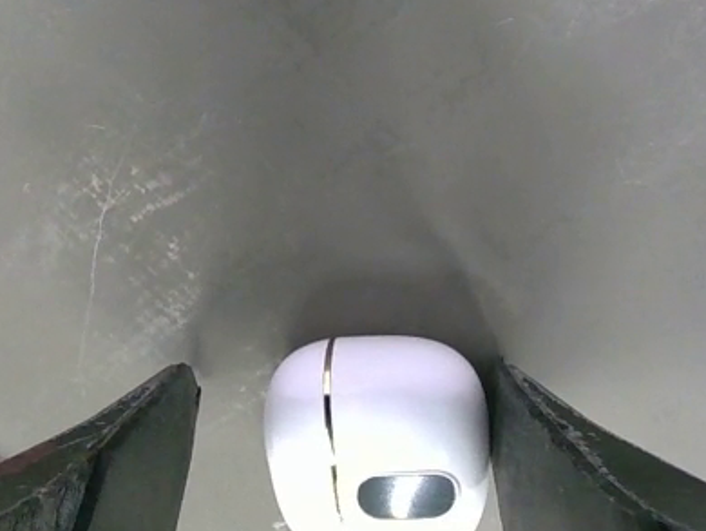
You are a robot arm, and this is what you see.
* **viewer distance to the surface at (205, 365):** 0.15 m
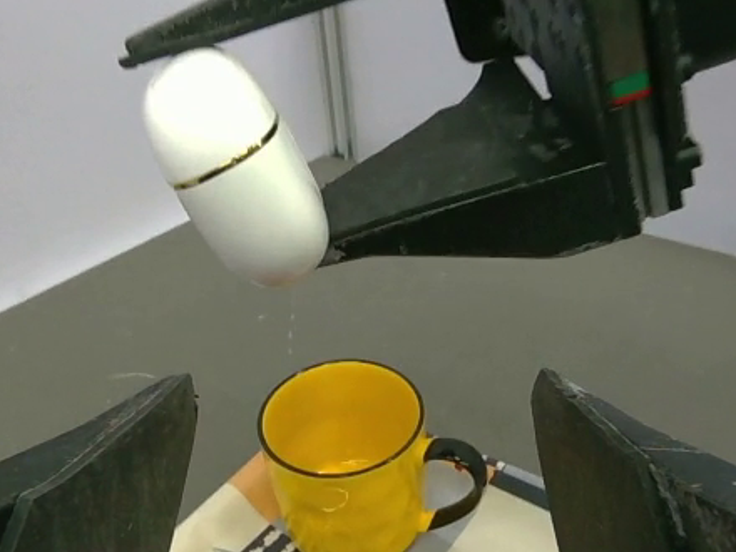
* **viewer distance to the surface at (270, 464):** 0.33 m
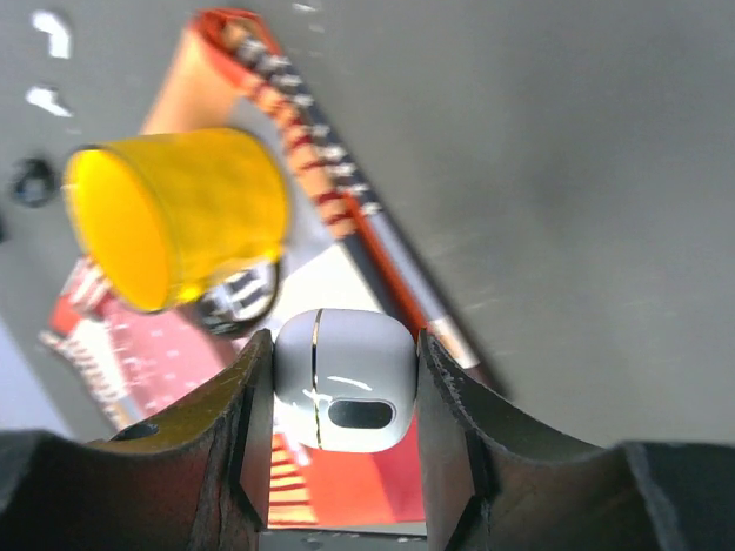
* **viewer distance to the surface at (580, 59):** 0.17 m
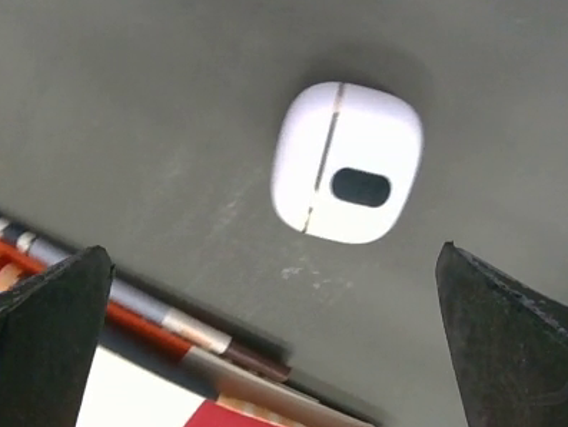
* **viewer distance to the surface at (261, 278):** 0.23 m
